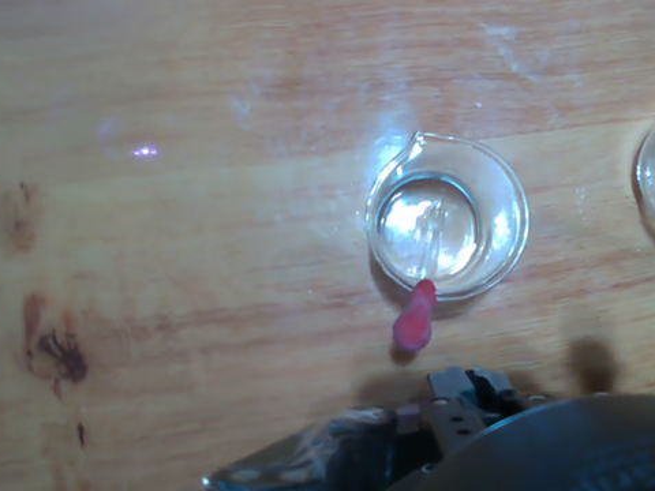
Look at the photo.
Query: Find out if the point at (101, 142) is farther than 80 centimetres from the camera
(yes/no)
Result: No
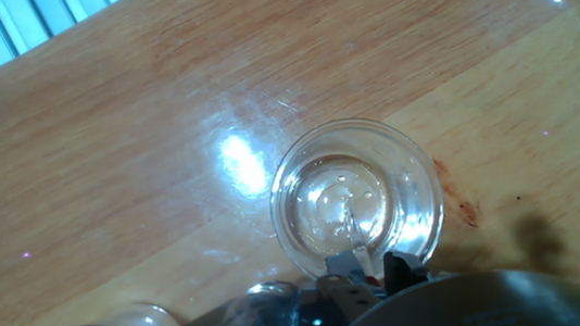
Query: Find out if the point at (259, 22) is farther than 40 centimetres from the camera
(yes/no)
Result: No
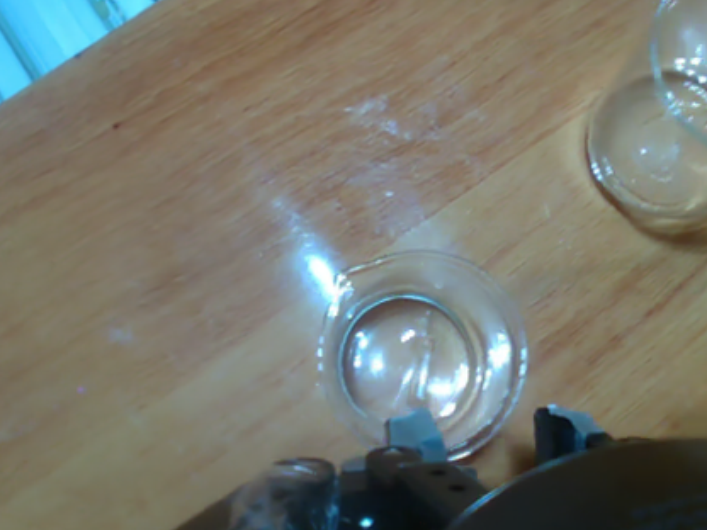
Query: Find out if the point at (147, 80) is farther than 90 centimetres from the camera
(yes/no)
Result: No
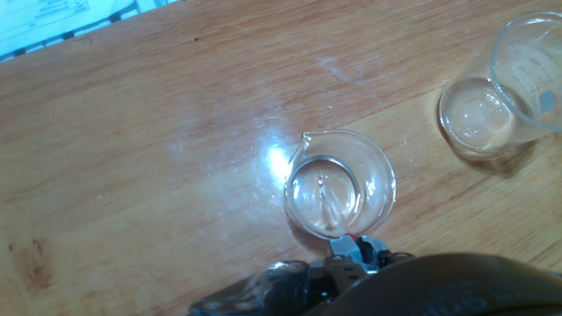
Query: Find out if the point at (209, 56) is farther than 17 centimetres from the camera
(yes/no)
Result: Yes
